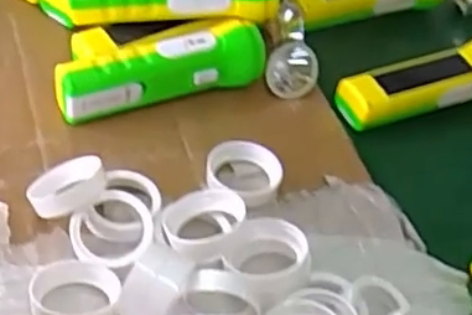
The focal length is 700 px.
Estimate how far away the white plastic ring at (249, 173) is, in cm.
50.7
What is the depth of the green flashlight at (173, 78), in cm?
54.6
